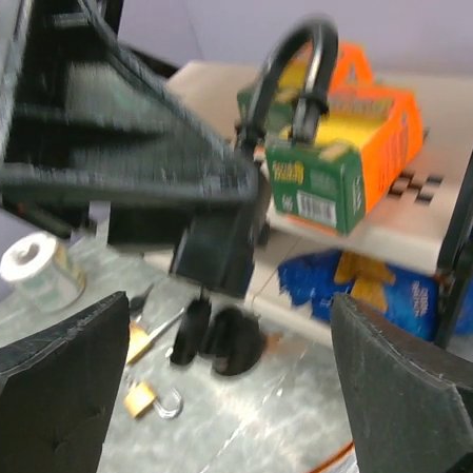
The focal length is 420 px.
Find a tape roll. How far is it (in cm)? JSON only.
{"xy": [37, 265], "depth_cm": 63.6}
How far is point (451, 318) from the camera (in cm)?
43.8
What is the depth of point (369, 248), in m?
0.337
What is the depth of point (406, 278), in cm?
45.4
